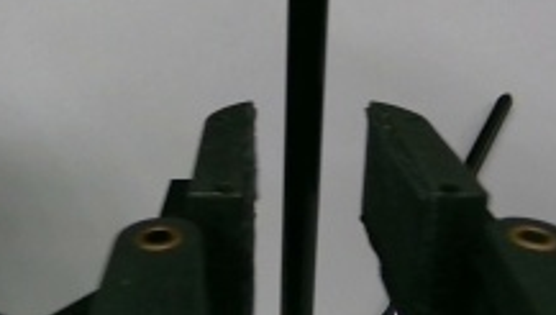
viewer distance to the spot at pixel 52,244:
23 centimeters
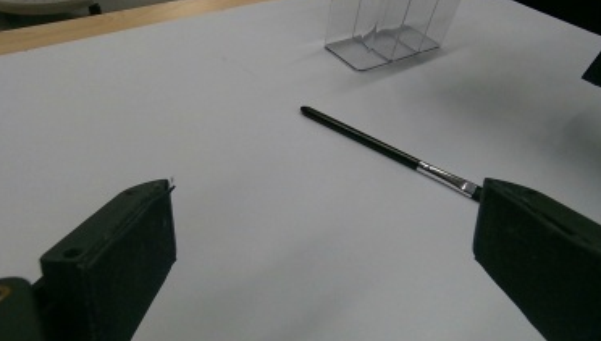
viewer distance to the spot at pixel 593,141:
30 centimeters
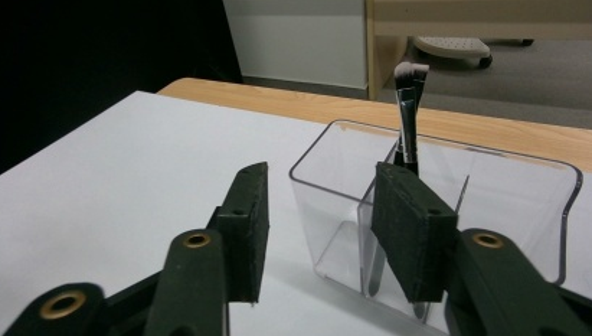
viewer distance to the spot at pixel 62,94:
98 centimeters
